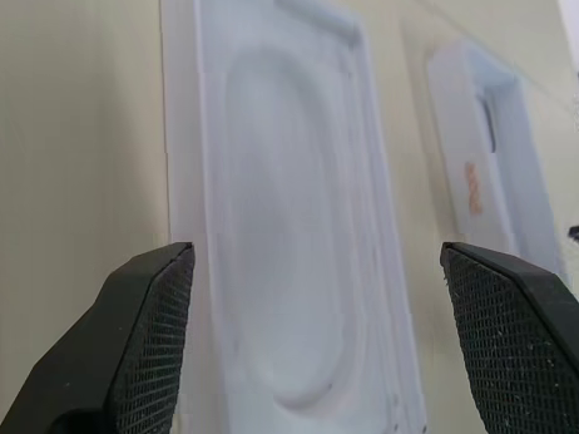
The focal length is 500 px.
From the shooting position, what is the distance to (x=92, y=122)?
5.40 inches

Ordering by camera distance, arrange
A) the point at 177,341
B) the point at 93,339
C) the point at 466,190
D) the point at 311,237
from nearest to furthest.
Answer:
the point at 93,339 < the point at 177,341 < the point at 311,237 < the point at 466,190

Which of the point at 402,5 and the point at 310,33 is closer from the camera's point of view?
the point at 310,33

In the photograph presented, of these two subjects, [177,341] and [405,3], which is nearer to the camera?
[177,341]

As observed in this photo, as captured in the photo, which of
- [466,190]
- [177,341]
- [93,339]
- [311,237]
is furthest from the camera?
[466,190]

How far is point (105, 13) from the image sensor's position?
15.0 centimetres

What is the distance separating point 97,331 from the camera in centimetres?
6.5

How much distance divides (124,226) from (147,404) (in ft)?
0.251

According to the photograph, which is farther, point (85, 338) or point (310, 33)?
point (310, 33)

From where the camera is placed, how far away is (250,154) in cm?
18.0

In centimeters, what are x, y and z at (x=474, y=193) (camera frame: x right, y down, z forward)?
(10.8, -1.4, 29.3)

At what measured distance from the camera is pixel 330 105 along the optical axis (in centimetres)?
22.3

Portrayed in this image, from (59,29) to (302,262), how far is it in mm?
112

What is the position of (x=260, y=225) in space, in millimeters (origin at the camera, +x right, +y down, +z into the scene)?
(-11, 3, 175)

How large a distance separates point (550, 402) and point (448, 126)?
0.262 meters

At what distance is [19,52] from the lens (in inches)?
5.01

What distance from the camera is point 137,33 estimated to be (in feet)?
0.513

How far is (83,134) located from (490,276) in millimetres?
109

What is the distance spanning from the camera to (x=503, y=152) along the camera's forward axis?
1.174 ft

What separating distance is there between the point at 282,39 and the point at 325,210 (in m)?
0.075

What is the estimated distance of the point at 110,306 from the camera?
2.74 inches

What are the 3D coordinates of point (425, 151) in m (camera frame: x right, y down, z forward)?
(0.078, -0.038, 0.288)

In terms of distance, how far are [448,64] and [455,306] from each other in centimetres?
24.8
